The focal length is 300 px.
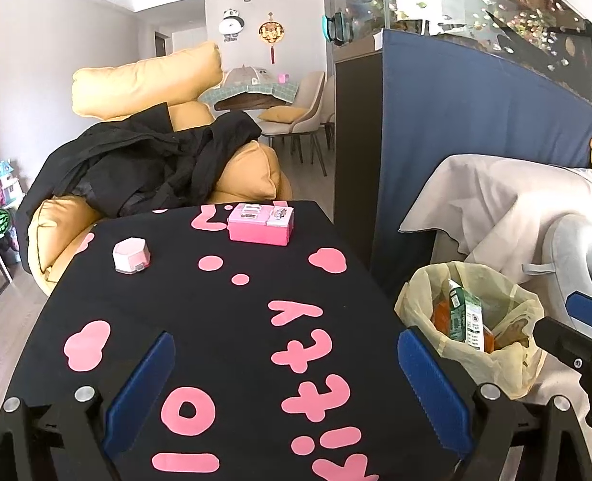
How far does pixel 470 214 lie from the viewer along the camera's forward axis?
51.0cm

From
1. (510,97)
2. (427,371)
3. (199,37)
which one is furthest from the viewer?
(199,37)

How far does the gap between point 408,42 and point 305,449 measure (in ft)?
2.249

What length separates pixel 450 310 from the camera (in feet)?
1.393

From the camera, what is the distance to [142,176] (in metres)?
0.684

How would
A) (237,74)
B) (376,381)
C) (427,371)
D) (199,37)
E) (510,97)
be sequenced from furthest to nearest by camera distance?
(199,37) > (237,74) > (510,97) > (376,381) > (427,371)

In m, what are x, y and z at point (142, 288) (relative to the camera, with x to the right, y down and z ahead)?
(-0.236, 0.072, 0.406)

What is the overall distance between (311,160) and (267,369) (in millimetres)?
2713

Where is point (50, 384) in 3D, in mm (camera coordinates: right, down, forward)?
(-297, 170, 228)

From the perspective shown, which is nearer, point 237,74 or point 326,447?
point 326,447

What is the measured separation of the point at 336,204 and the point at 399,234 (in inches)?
17.17

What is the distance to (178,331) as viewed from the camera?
0.338 meters

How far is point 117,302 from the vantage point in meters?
0.373

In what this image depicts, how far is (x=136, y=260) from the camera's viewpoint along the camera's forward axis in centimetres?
43.3

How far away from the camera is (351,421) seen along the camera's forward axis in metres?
0.246

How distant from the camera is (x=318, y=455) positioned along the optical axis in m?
0.213

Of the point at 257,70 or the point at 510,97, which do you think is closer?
the point at 510,97

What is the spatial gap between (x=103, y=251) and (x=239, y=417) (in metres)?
0.431

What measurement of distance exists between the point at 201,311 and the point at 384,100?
20.47 inches

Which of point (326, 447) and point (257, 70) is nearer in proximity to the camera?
point (326, 447)

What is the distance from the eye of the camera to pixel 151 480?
0.558ft

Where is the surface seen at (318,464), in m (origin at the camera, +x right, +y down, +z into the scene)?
(0.022, 0.197, 0.204)

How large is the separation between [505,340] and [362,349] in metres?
0.243
